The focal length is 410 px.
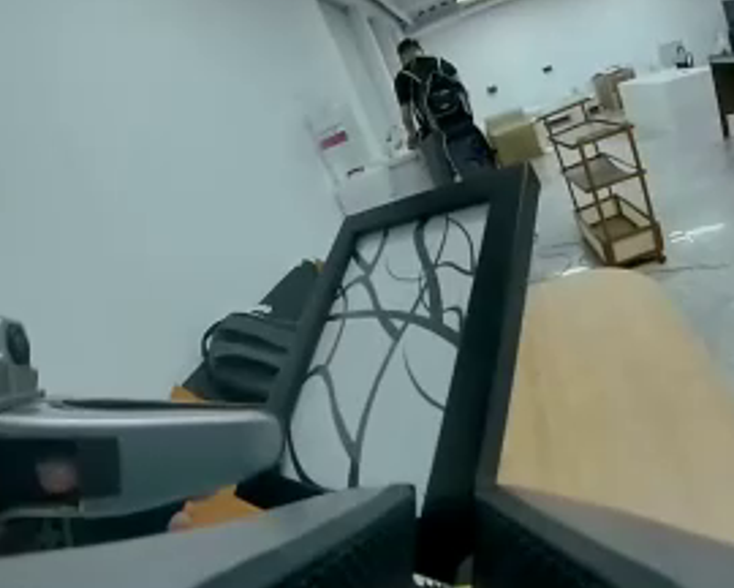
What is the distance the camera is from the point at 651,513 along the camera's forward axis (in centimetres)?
41.8

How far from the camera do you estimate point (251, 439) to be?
0.466 ft

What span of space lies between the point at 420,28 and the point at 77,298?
18.143 feet

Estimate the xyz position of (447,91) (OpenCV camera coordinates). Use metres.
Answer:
(0.518, -1.398, 2.597)

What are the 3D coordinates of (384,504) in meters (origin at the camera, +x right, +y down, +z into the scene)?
(0.003, 0.051, 0.093)

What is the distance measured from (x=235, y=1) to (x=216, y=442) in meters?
2.538

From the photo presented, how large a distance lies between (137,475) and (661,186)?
3123 millimetres

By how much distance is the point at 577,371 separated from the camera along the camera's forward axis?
0.723 meters

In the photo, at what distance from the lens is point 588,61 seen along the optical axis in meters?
4.308

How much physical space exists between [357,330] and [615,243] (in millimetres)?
1881

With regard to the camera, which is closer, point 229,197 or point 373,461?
point 373,461

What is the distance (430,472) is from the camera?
0.347 ft

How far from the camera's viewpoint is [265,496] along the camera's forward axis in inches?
5.57

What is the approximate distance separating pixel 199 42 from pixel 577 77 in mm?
4729

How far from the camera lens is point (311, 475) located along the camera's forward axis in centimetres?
13.8

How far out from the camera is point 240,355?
44.07 inches

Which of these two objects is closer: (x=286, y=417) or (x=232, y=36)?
(x=286, y=417)

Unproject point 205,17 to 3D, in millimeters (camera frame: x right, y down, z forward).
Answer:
(-800, -1278, 1695)

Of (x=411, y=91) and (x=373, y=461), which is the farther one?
(x=411, y=91)

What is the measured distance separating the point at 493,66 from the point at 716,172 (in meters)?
3.537

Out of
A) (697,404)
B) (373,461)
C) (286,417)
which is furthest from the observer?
(697,404)

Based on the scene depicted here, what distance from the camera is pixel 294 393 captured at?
0.548 feet

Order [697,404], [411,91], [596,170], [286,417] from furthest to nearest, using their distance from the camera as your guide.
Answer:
[411,91] > [596,170] > [697,404] > [286,417]
